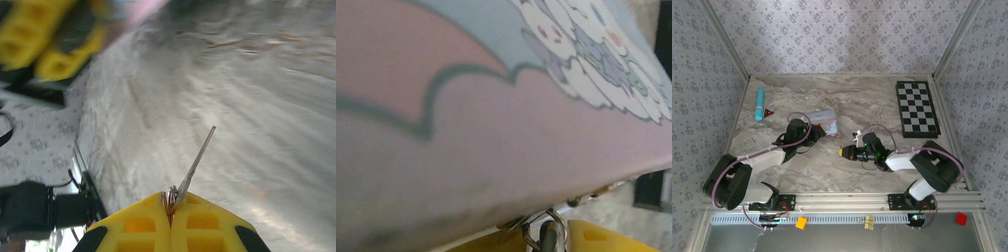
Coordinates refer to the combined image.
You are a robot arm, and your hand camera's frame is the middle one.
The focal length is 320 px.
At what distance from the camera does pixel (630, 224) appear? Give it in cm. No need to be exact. 45
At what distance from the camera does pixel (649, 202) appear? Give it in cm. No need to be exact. 44
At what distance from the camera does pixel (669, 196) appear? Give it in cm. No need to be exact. 47
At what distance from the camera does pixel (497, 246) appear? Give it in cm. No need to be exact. 8
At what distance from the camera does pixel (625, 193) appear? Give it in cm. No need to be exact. 43
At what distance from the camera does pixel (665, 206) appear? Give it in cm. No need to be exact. 45
